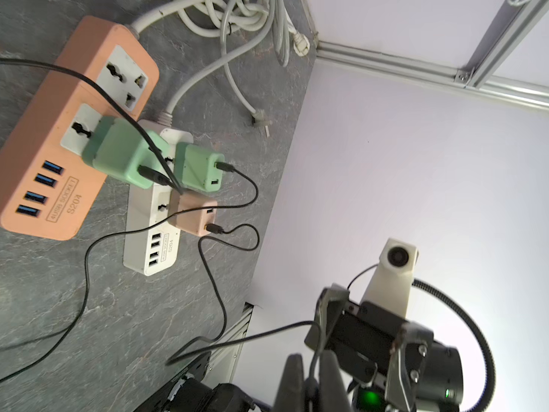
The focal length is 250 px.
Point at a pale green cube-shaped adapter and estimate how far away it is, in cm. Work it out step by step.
Position in the image: (198, 175)
Opposite edges: (193, 188), (202, 147)
Span in pixels = sqrt((202 - 193)^2 + (188 - 147)^2) = 42 px
Real span ≈ 4.3 cm
Depth = focal length * real span / span in pixels = 250 * 4.3 / 42 = 25.6 cm
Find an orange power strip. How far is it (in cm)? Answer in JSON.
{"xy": [35, 194], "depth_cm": 17.6}
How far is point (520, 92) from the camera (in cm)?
59.4
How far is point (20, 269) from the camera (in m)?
0.21
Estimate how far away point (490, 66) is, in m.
0.53
